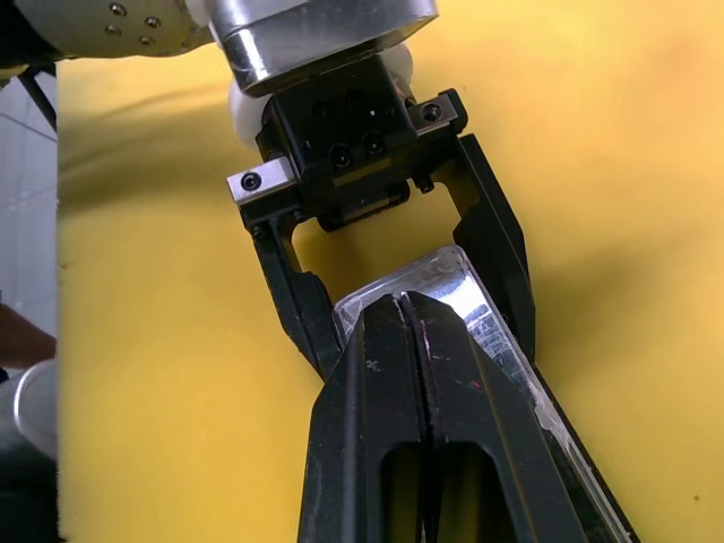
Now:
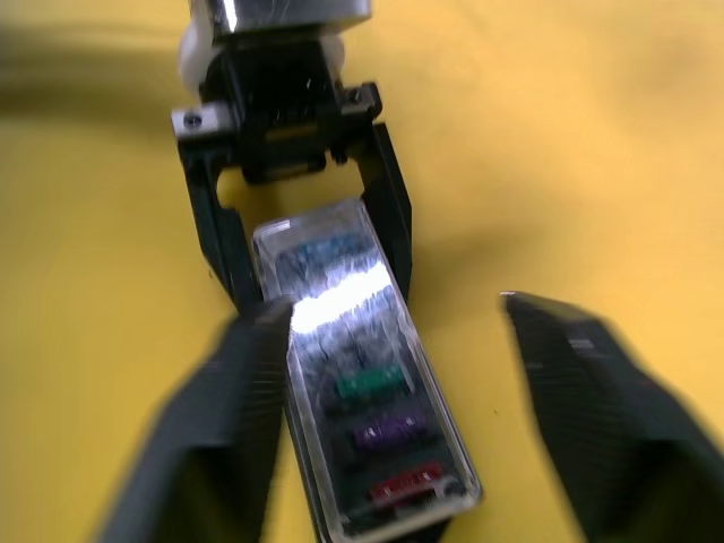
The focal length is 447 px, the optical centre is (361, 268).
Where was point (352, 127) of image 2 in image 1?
[434, 148]
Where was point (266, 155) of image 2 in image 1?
[338, 201]
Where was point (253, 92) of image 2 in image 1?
[311, 134]
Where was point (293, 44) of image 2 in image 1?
[348, 67]
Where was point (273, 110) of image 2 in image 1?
[337, 150]
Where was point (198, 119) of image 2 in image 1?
[256, 177]
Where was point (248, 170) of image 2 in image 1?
[323, 216]
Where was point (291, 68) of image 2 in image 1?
[350, 96]
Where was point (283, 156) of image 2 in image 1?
[358, 198]
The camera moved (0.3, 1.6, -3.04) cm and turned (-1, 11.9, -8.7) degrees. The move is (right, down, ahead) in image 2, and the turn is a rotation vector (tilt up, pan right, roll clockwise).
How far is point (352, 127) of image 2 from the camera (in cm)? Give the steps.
In image 1: (434, 148)
Lens distortion: small
With the camera's turn undone = (434, 148) rotated by (1, -11.9, 8.7) degrees = (359, 147)
Disparity in y = 147 - 127 = 20 px
Pixels from centre = 147 - 268 = -121 px
Depth = (focal length · move down - pixels from centre · move ahead) / disparity = (447 · 1.6 - (-121) · (-3.04)) / 20 = (715.2 - 367.84) / 20 = 347.36 / 20 = 17.4 cm
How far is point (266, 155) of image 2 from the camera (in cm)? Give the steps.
In image 1: (338, 201)
Lens distortion: small
With the camera's turn undone = (338, 201) rotated by (1, -11.9, 8.7) degrees = (254, 181)
Disparity in y = 181 - 155 = 26 px
Pixels from centre = 181 - 268 = -87 px
Depth = (focal length · move down - pixels from centre · move ahead) / disparity = (447 · 1.6 - (-87) · (-3.04)) / 26 = (715.2 - 264.48) / 26 = 450.72 / 26 = 17.3 cm
